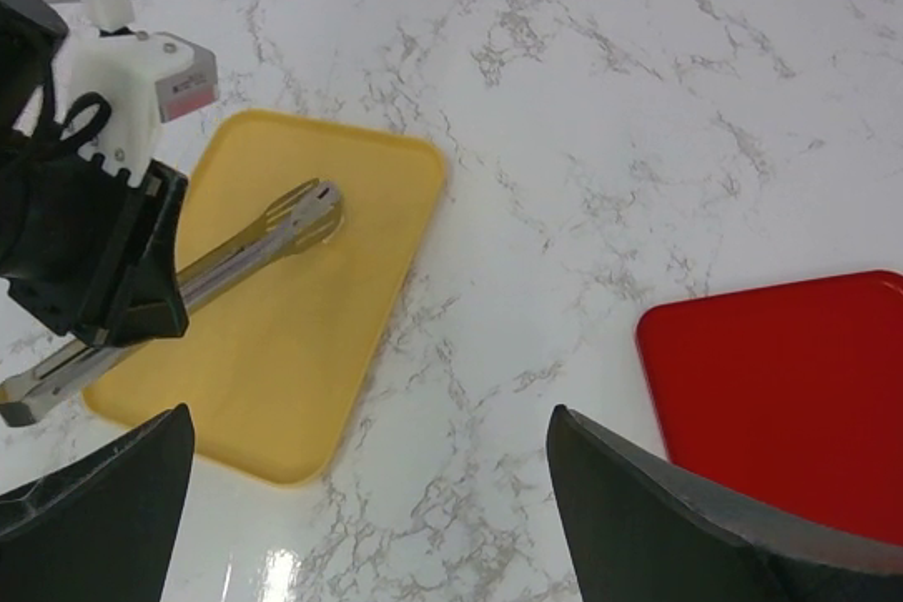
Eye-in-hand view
**After a top-bottom mirror of this image, would the red lid near (x=779, y=383) sit in the right or left half?
(A) right
(B) left**
A

**Would you be wrong to say the yellow tray near (x=268, y=363) is in neither the centre nor the right of the picture?
(A) yes
(B) no**
B

